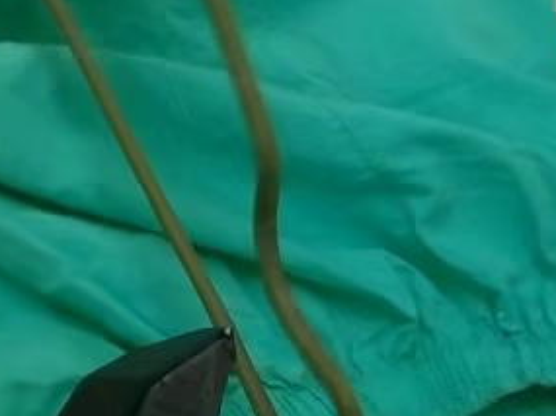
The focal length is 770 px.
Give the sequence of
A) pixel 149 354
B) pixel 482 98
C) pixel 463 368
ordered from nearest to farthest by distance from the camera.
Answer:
pixel 149 354 < pixel 463 368 < pixel 482 98

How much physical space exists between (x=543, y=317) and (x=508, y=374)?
2.9cm

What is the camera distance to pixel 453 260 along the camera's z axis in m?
0.264

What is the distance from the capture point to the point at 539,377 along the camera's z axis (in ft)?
0.825

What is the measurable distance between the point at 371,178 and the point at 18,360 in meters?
0.129

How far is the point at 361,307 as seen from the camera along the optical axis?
254 millimetres

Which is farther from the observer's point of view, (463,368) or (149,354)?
(463,368)

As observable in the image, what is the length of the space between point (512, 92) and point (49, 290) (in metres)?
0.223

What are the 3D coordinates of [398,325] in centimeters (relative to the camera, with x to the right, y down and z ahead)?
(4.0, 3.9, 25.1)

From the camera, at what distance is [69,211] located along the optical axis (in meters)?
0.247

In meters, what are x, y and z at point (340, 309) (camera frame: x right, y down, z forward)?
(0.021, 0.034, 0.254)

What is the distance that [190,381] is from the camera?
0.293 ft

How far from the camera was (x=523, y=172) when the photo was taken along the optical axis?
29.1cm

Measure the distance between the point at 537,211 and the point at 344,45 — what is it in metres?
0.108

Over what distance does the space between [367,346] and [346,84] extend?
115mm

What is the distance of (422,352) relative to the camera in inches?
9.79

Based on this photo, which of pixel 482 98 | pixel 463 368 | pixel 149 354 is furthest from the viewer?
pixel 482 98

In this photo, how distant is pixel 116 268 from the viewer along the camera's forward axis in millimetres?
234

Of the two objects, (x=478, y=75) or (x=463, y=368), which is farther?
(x=478, y=75)

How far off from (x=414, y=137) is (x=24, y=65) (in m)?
0.130

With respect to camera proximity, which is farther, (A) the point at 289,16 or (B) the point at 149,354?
(A) the point at 289,16

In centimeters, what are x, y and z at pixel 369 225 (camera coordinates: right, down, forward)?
(3.3, 0.6, 27.3)

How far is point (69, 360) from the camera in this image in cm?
21.8
